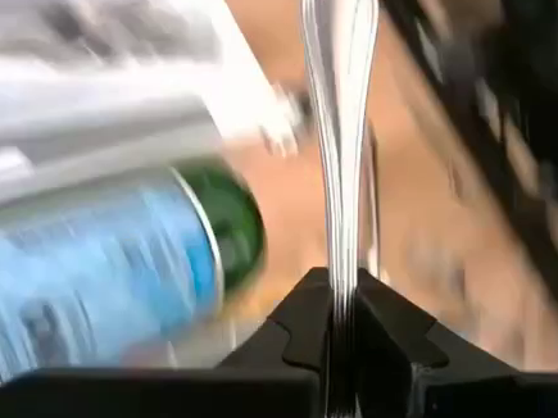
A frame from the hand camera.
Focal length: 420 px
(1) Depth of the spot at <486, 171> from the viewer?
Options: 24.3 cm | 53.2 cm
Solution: 53.2 cm
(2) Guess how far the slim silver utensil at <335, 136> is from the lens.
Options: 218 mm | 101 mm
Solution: 101 mm
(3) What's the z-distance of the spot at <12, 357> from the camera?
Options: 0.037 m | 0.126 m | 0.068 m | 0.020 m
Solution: 0.126 m
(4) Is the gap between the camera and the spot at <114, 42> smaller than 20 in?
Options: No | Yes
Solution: Yes
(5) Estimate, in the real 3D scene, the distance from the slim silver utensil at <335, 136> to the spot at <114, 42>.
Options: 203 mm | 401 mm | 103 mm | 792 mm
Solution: 203 mm
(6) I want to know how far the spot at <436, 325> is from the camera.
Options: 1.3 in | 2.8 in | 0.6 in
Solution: 2.8 in
